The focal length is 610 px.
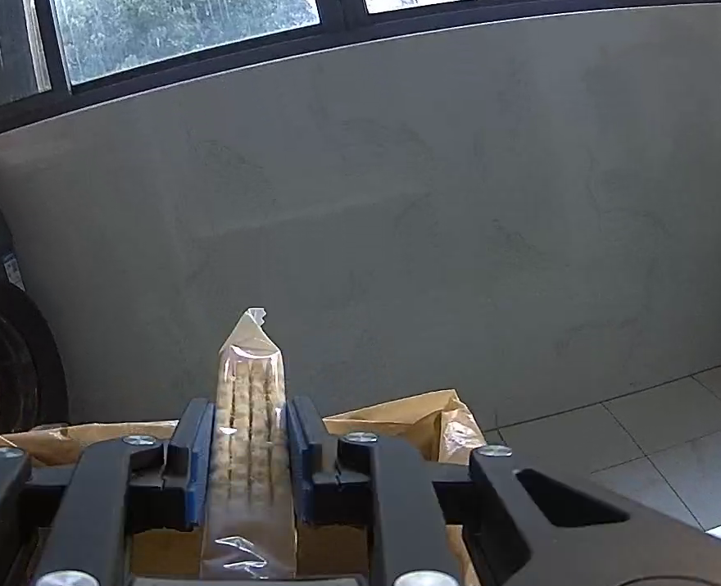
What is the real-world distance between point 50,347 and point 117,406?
0.842 ft

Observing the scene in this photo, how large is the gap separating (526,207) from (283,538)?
1355 mm

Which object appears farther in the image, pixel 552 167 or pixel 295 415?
pixel 552 167

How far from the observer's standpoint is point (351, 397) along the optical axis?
1480 millimetres

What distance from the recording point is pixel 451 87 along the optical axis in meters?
1.288

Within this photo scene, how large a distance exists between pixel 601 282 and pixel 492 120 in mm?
483

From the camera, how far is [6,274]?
120.8 cm

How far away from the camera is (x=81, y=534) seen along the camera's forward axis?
6.3 cm

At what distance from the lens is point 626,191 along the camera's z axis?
1.380 meters

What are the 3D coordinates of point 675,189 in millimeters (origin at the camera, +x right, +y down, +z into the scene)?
(806, -243, 1385)

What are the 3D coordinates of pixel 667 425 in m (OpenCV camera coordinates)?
(0.774, 0.329, 1.363)

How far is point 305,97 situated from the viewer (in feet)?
4.177

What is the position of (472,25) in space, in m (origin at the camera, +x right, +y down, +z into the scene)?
(0.266, -0.581, 1.253)

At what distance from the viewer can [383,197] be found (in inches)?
53.00

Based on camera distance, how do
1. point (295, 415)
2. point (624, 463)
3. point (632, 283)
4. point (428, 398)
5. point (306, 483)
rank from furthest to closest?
1. point (632, 283)
2. point (624, 463)
3. point (428, 398)
4. point (295, 415)
5. point (306, 483)

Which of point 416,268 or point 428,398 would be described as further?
point 416,268

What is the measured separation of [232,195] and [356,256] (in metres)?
0.309

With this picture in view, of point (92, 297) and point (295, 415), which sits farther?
point (92, 297)

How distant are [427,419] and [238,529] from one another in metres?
0.186

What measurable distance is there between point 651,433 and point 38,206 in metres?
1.573

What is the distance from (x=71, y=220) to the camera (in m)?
1.302

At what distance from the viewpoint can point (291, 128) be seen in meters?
1.289

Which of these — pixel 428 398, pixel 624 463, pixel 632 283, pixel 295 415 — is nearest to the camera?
pixel 295 415
